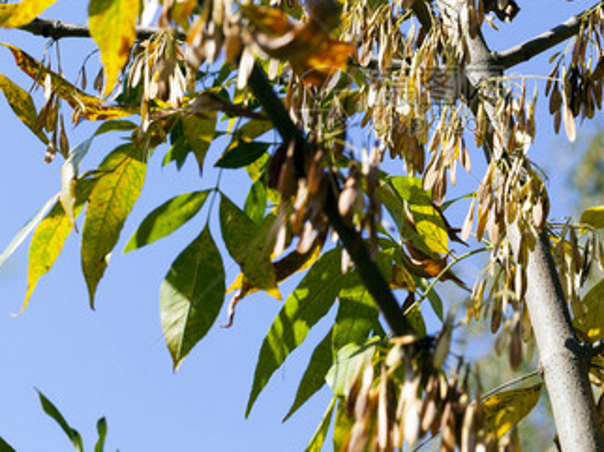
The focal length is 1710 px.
Operator: Give me a length estimate for the green leaf near (109, 209).
A. 49 mm B. 103 mm
Robot: B.
Operator: What's the depth of the green leaf near (109, 209) in this frame?
A. 531 mm B. 2112 mm C. 1059 mm
Robot: C.
